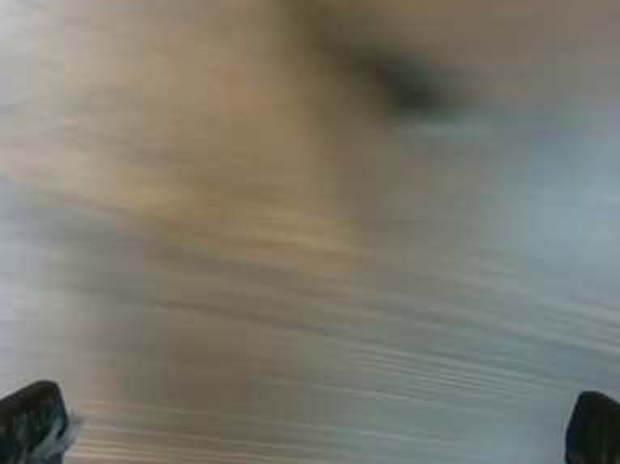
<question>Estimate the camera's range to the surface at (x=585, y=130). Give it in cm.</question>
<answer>13.7 cm</answer>
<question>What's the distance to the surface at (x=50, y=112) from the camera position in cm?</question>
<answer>11.2 cm</answer>
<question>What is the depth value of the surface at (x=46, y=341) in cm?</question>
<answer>13.2 cm</answer>
